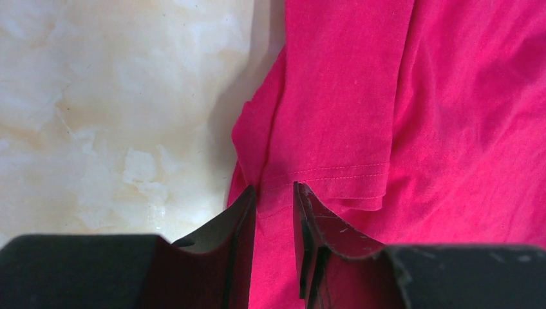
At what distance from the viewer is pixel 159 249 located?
0.117ft

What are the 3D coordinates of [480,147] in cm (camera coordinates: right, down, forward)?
(14.5, -0.5, 19.6)

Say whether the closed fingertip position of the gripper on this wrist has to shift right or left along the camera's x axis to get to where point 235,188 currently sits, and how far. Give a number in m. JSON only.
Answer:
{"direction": "left", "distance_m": 0.023}

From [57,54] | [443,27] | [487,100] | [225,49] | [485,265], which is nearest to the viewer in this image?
[485,265]

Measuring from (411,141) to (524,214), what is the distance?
264 millimetres

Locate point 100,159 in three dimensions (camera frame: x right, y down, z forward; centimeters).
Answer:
(-7.9, 0.2, 12.3)

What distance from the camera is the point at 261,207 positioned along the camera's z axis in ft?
0.512

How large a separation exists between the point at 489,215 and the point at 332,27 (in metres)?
0.278

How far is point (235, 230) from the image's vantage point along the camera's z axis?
8.6 cm

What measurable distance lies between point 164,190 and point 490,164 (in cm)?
28.0

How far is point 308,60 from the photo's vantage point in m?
0.135

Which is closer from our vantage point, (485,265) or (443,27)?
(485,265)

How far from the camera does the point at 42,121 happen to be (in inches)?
4.33

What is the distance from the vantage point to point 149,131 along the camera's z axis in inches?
5.02

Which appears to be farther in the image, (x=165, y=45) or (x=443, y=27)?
(x=443, y=27)

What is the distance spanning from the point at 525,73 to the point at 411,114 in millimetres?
116

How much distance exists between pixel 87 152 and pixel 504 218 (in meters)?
0.388

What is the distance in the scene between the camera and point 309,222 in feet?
0.309

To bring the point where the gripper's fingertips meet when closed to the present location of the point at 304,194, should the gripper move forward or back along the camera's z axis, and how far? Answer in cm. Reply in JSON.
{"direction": "back", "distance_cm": 2.1}

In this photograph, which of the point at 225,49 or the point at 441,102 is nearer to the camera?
the point at 225,49

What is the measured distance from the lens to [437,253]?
3.3 centimetres

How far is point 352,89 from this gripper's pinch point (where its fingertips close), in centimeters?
6.9

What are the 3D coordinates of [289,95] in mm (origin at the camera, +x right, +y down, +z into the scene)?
(6, -29, 138)

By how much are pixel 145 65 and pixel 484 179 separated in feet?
0.968

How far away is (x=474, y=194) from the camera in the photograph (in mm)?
261

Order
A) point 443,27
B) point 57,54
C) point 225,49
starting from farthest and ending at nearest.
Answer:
1. point 443,27
2. point 225,49
3. point 57,54

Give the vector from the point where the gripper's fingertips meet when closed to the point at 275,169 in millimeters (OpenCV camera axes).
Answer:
(-1, -11, 0)
